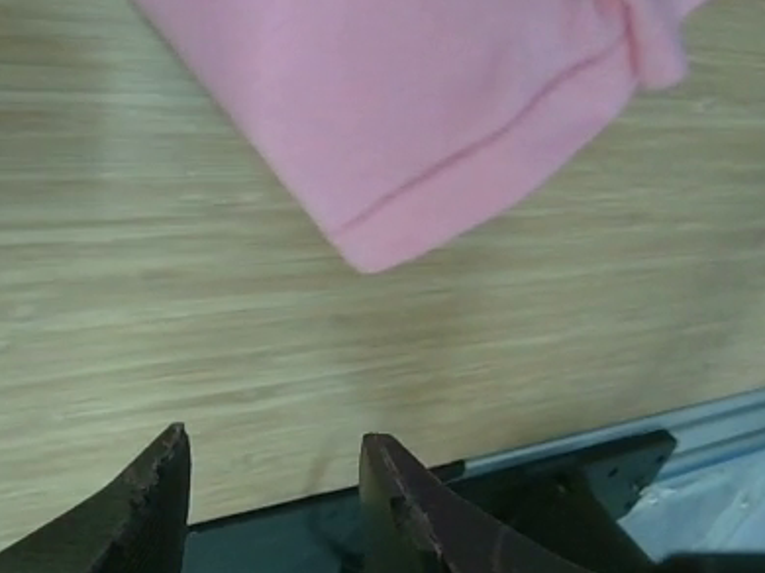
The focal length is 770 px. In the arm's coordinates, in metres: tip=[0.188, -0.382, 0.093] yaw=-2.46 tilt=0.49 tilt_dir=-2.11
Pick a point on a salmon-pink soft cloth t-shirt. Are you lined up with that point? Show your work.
Salmon-pink soft cloth t-shirt: pixel (418, 44)
Where the gripper would land: (144, 246)
Error right in the picture ≈ 0.078 m
Error up in the picture ≈ 0.042 m
Picture right, in the arm's axes = (cos(yaw), sin(yaw)) = (cos(-2.46), sin(-2.46)) = (-0.777, -0.630)
Picture up, in the arm's axes = (-sin(yaw), cos(yaw)) = (0.630, -0.777)
Move = error right * picture right + error up * picture up = 0.078 * (-0.777, -0.630) + 0.042 * (0.630, -0.777) = (-0.034, -0.082) m
New position = tip + move = (0.188, -0.382) + (-0.034, -0.082) = (0.154, -0.464) m
Length of the move = sqrt((-0.034)^2 + (-0.082)^2) = 0.089 m
Lined up (within 0.02 m)? 0.089 >= 0.02, so no
